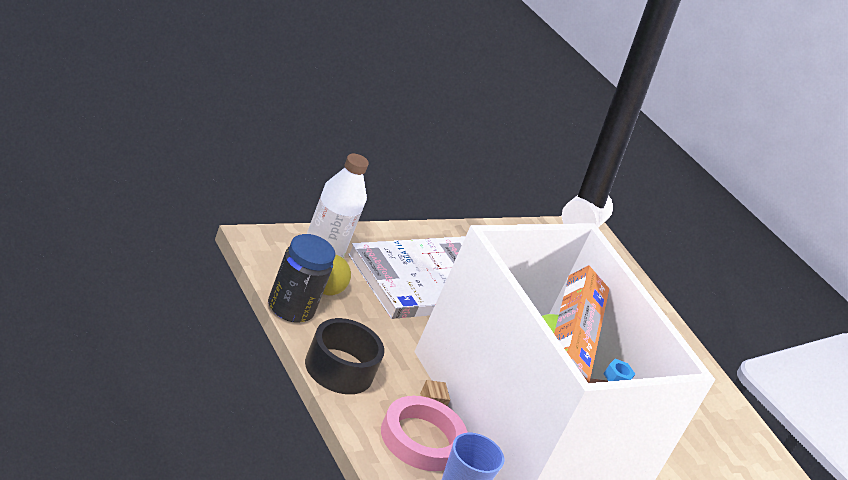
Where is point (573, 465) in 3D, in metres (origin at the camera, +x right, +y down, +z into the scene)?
(0.181, 0.273, 1.899)

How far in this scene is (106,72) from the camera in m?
4.141

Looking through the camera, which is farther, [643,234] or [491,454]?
[643,234]

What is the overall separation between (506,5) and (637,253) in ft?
4.313

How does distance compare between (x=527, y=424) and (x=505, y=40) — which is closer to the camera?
(x=527, y=424)

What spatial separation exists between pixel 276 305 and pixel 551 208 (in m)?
2.364

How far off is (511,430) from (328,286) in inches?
13.68

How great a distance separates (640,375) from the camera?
2010 millimetres

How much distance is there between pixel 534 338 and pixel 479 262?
14.6 cm

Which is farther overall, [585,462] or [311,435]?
[311,435]

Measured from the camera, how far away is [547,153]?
15.075ft

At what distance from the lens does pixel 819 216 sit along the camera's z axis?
4.545 meters

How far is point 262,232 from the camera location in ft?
7.262

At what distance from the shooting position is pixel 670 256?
4.371 metres

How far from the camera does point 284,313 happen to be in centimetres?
206.4

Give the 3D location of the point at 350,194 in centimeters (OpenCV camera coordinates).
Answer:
(-9.9, -6.1, 210.9)

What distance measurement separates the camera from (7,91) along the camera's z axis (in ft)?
12.862
